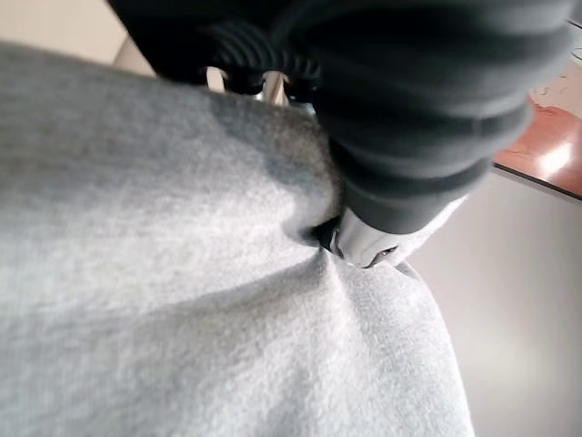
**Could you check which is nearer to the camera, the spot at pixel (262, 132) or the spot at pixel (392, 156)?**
The spot at pixel (392, 156).

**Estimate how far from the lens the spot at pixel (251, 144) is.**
8.2cm.

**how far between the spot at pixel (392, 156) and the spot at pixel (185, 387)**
8.1cm.

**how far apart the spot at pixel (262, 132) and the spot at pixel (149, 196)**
3.6cm.

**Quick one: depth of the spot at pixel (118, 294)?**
7.7cm.

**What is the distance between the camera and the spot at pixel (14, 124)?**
6.4cm.

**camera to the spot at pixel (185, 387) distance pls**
7.6cm.

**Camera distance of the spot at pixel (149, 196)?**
7.1cm.

